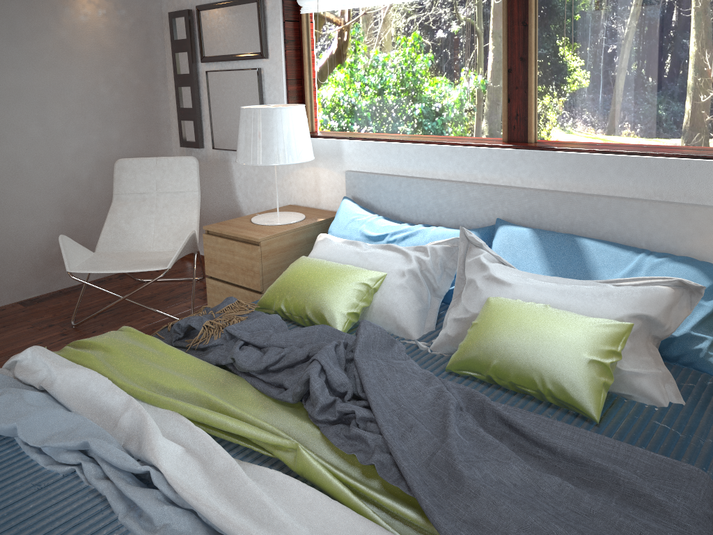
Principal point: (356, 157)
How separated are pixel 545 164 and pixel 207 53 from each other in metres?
2.29

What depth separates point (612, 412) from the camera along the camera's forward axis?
166 centimetres

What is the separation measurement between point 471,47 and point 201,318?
1.67m

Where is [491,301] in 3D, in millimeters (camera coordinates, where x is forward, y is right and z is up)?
(1972, 440, -467)

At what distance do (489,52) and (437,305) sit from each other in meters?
1.17

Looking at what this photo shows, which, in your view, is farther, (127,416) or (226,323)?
(226,323)

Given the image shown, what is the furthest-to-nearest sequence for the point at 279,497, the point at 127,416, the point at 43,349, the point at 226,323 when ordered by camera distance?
the point at 226,323 → the point at 43,349 → the point at 127,416 → the point at 279,497

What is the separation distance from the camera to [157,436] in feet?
4.78

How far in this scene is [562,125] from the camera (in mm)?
2585

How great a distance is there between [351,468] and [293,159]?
68.9 inches

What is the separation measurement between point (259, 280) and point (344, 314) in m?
0.74

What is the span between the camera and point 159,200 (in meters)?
3.59

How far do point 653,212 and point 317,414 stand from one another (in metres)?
1.45

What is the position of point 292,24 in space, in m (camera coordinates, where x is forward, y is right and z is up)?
(3.47, -0.36, 0.76)

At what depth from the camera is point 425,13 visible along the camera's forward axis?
2.96 metres

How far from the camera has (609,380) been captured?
65.3 inches

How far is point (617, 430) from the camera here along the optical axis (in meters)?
1.58

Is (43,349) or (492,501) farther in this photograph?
(43,349)

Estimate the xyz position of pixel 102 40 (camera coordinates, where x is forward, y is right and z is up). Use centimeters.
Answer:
(384, -161, 74)

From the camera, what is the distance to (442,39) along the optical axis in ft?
9.56

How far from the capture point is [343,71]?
11.0ft

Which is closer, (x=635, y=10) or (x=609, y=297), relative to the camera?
(x=609, y=297)

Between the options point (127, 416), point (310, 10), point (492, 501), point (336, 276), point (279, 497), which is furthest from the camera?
point (310, 10)
